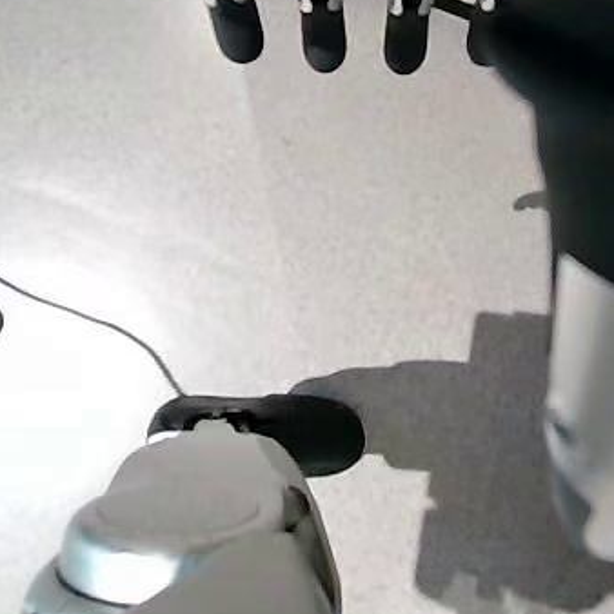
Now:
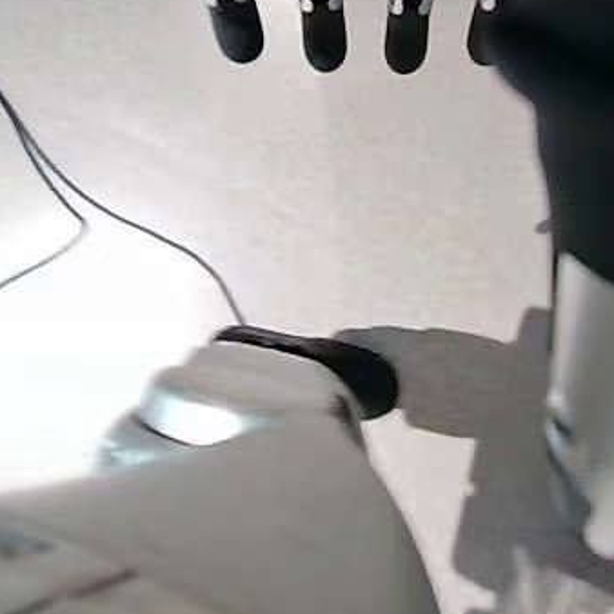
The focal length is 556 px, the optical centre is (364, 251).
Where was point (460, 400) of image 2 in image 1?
[430, 442]
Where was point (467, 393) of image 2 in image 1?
[436, 433]
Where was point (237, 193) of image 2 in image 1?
[173, 248]
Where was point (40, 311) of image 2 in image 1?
out of view
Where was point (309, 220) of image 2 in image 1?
[255, 268]
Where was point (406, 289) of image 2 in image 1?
[363, 331]
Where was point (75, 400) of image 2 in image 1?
[15, 495]
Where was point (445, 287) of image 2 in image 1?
[404, 324]
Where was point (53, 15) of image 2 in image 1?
out of view
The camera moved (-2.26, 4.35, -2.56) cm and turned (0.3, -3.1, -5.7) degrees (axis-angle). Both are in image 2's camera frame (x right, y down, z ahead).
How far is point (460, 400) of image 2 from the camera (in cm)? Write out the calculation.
Same point in image 1: (430, 442)
Lens distortion: small
With the camera's turn undone = (430, 442) rotated by (-0.3, 3.1, 5.7) degrees = (441, 454)
Disparity in y = 454 - 400 = 54 px
Pixels from centre = 454 - 251 = 203 px
Depth = (focal length × move down - pixels from centre × move ahead) / disparity = (556 × 4.35 - 203 × (-2.56)) / 54 = (2418.6 - (-519.68)) / 54 = 2938.28 / 54 = 54.4 cm
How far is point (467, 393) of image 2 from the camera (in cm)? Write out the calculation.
Same point in image 1: (436, 433)
Lens distortion: small
With the camera's turn undone = (436, 433) rotated by (-0.3, 3.1, 5.7) degrees = (448, 445)
Disparity in y = 445 - 393 = 52 px
Pixels from centre = 445 - 251 = 194 px
Depth = (focal length × move down - pixels from centre × move ahead) / disparity = (556 × 4.35 - 194 × (-2.56)) / 52 = (2418.6 - (-496.64)) / 52 = 2915.24 / 52 = 56.1 cm
